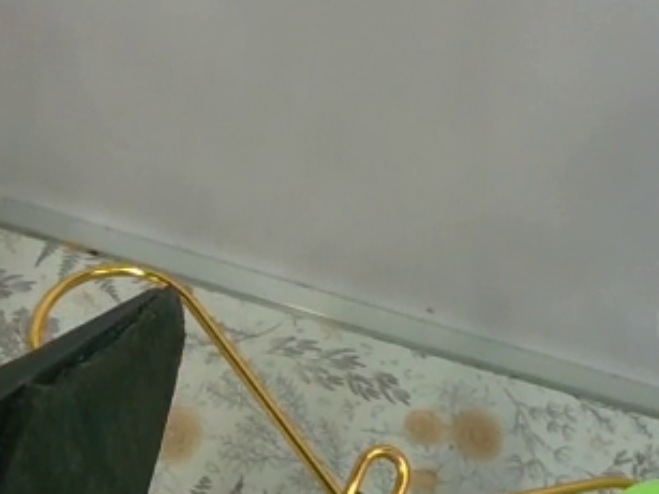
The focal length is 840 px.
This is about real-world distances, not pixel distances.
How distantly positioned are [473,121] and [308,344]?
0.22 m

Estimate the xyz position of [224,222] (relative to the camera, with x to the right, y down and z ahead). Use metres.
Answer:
(-0.076, -0.019, 0.634)

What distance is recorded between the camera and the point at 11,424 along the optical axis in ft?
0.31

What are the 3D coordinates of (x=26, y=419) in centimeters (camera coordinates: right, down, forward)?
(-3.3, 1.9, 9.7)

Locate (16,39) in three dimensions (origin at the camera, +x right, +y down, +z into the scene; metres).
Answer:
(-0.190, -0.127, 0.529)

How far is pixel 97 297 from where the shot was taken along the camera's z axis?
0.62 meters

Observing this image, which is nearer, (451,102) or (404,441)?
(451,102)

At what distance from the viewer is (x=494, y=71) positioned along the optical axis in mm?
465

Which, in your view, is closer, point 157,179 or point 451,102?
point 451,102

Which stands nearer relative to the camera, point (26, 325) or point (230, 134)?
point (230, 134)

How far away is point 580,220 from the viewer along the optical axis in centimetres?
54.8

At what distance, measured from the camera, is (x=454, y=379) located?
25.17 inches

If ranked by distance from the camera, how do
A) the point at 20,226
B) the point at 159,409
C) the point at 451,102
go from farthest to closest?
the point at 20,226 > the point at 451,102 > the point at 159,409

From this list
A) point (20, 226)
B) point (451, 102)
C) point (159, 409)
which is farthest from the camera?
point (20, 226)

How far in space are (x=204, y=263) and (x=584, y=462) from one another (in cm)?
32.3

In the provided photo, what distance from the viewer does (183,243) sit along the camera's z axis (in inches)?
26.01

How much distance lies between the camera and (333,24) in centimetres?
46.4

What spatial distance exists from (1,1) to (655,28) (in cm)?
37.3

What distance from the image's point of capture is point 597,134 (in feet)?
1.59

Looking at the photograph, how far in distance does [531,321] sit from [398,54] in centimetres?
27.6

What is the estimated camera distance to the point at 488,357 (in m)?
0.66

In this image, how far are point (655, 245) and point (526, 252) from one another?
89 mm

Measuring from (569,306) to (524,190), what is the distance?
13.4 cm
